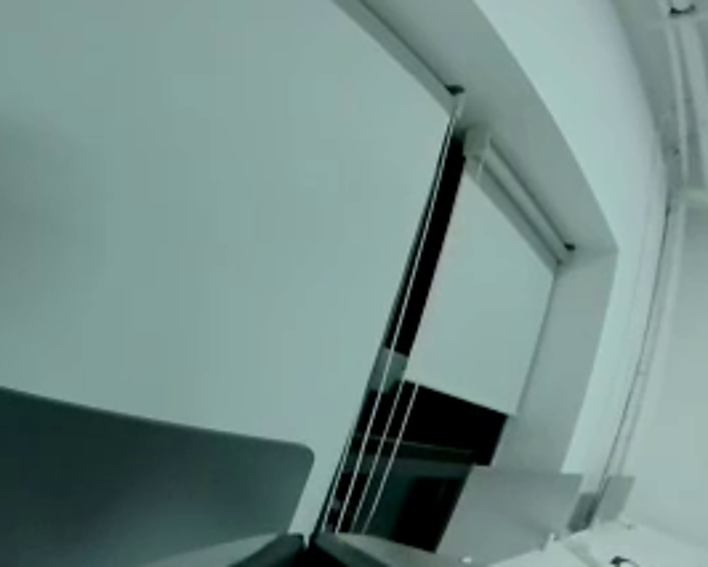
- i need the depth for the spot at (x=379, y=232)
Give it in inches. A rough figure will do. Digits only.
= 29
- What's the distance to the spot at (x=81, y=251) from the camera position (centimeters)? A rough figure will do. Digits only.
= 40
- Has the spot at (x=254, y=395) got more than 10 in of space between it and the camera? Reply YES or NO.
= YES
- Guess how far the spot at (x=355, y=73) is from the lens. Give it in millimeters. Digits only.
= 669
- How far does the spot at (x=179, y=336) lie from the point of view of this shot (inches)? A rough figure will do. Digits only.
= 19
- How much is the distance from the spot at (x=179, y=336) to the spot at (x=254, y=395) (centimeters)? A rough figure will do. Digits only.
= 15
